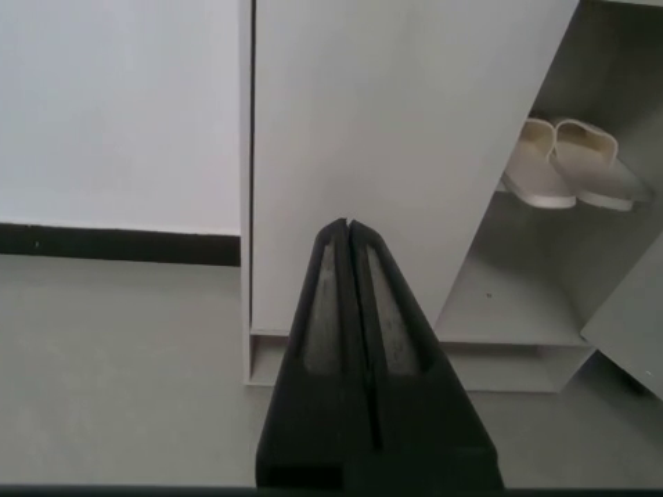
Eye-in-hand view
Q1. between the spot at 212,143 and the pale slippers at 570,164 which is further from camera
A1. the spot at 212,143

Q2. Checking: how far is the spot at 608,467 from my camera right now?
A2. 77.3 centimeters

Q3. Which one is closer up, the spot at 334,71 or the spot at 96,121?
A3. the spot at 334,71

